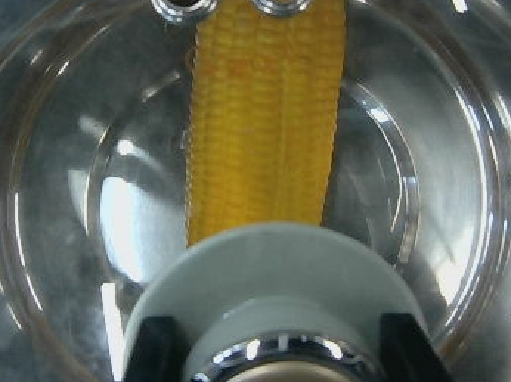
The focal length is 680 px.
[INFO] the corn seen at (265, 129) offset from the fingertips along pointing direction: 6.5 cm
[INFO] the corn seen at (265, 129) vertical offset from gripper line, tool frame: up by 4.4 cm
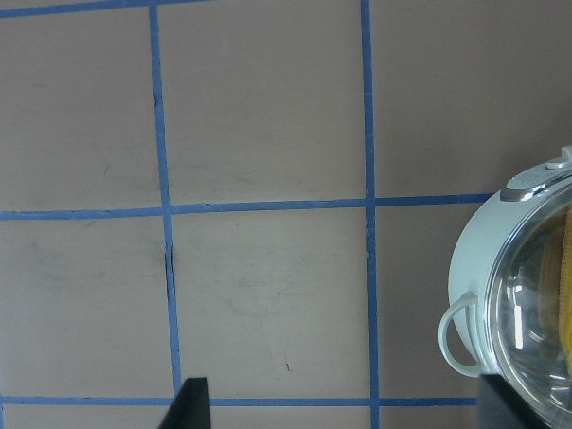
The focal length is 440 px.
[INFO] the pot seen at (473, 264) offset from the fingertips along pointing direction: 23.9 cm
